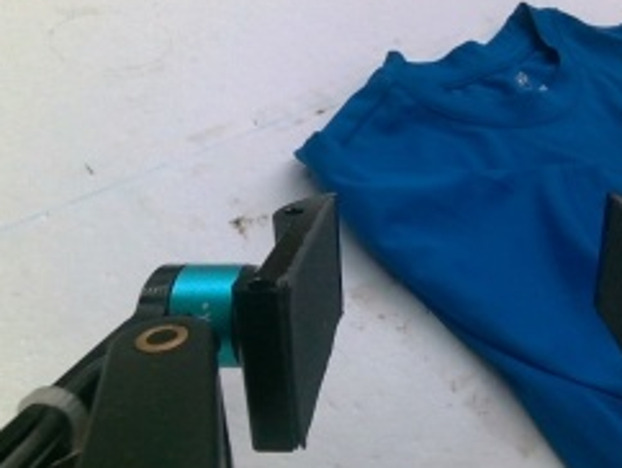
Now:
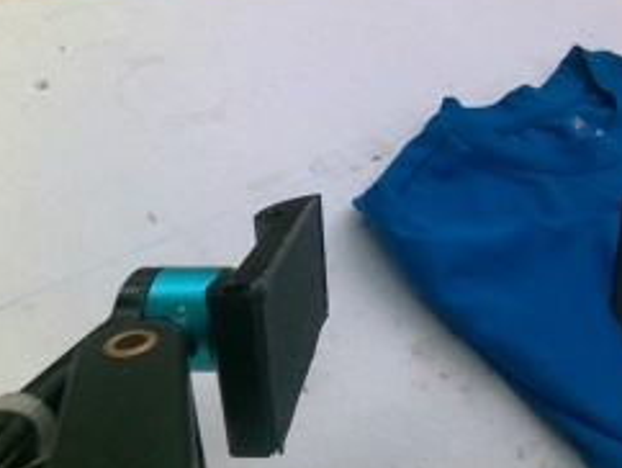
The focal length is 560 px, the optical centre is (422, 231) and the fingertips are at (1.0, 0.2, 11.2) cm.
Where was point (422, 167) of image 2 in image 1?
[365, 120]
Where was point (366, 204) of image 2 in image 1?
[308, 155]
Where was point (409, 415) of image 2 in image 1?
[347, 353]
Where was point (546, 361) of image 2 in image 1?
[479, 301]
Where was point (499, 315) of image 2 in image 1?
[436, 258]
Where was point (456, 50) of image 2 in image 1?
[403, 5]
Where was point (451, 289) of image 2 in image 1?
[389, 234]
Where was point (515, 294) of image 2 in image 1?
[452, 240]
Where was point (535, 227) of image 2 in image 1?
[476, 177]
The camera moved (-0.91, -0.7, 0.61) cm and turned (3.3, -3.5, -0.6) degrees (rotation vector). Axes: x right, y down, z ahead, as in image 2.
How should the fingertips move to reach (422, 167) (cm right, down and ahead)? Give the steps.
Same point in image 1: (365, 120)
Lens distortion: small
Corrected for the turn = (365, 120) rotated by (-3.3, 3.5, 0.6) degrees = (401, 153)
Disparity in x = 401 - 422 = -21 px
Pixels from centre = 401 - 422 = -21 px
Depth = (focal length × move right - pixels from centre × move ahead) / disparity = (560 × (-0.91) - (-21) × 0.61) / (-21) = (-509.6 - (-12.81)) / (-21) = -496.79 / (-21) = 23.7 cm
Right of the camera = (x - centre x) × depth / focal length = (422 - 422) × 23.7 / 560 = 0.0 cm
Down from the camera = (y - centre y) × depth / focal length = (167 - 231) × 23.7 / 560 = -2.7 cm
From the fingertips = (right, down, depth) - fingertips = (0.0, -2.7, 23.7) - (1.0, 0.2, 11.2) = (-1.0, -2.9, 12.5) cm
Between the fingers? no
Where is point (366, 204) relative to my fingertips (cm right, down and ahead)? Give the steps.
Same point in image 1: (308, 155)
Lens distortion: small
Corrected for the turn = (308, 155) rotated by (-3.3, 3.5, 0.6) degrees = (344, 187)
Disparity in x = 344 - 366 = -22 px
Pixels from centre = 344 - 422 = -78 px
Depth = (focal length × move right - pixels from centre × move ahead) / disparity = (560 × (-0.91) - (-78) × 0.61) / (-22) = (-509.6 - (-47.58)) / (-22) = -462.02 / (-22) = 21.0 cm
Right of the camera = (x - centre x) × depth / focal length = (366 - 422) × 21.0 / 560 = -2.1 cm
Down from the camera = (y - centre y) × depth / focal length = (204 - 231) × 21.0 / 560 = -1.0 cm
From the fingertips = (right, down, depth) - fingertips = (-2.1, -1.0, 21.0) - (1.0, 0.2, 11.2) = (-3.1, -1.2, 9.8) cm
Between the fingers? no
